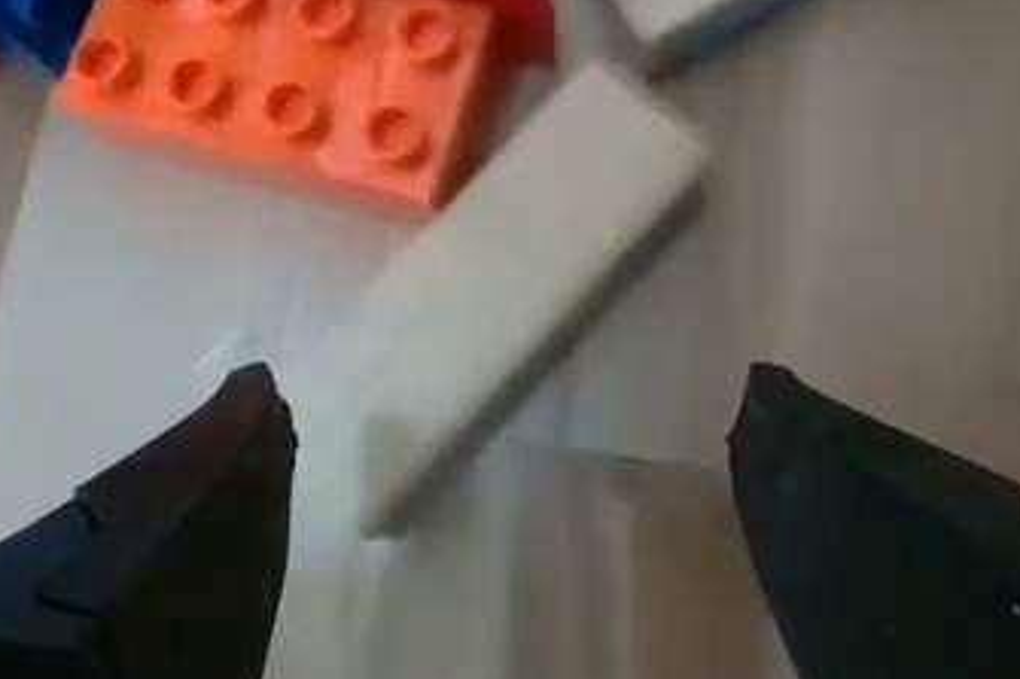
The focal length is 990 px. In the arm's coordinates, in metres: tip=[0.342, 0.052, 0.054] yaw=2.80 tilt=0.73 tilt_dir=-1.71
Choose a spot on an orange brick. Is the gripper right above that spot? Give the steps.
Orange brick: pixel (287, 38)
Where the gripper would land: (536, 473)
Offset right in the image ≈ -0.033 m
Offset up in the image ≈ 0.063 m
Image right, in the arm's axes = (cos(yaw), sin(yaw)) = (cos(2.80), sin(2.80)) = (-0.942, 0.335)
Image up, in the arm's axes = (-sin(yaw), cos(yaw)) = (-0.335, -0.942)
Move = offset right × image right + offset up × image up = -0.033 × (-0.942, 0.335) + 0.063 × (-0.335, -0.942) = (0.010, -0.070) m
Goal = tip + move = (0.342, 0.052) + (0.010, -0.070) = (0.352, -0.018) m
Length of the move = √(0.010² + (-0.070)²) = 0.071 m
Lined up (within 0.02 m)? 0.071 ≥ 0.02, so no
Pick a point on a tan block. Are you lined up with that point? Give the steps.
Tan block: pixel (519, 287)
Where the gripper would land: (536, 473)
Offset right in the image ≈ 0.000 m
Offset up in the image ≈ 0.024 m
Image right, in the arm's axes = (cos(yaw), sin(yaw)) = (cos(2.80), sin(2.80)) = (-0.942, 0.335)
Image up, in the arm's axes = (-sin(yaw), cos(yaw)) = (-0.335, -0.942)
Move = offset right × image right + offset up × image up = 0.000 × (-0.942, 0.335) + 0.024 × (-0.335, -0.942) = (-0.008, -0.023) m
Goal = tip + move = (0.342, 0.052) + (-0.008, -0.023) = (0.334, 0.029) m
Length of the move = √((-0.008)² + (-0.023)²) = 0.024 m
Lined up (within 0.02 m)? 0.024 ≥ 0.02, so no
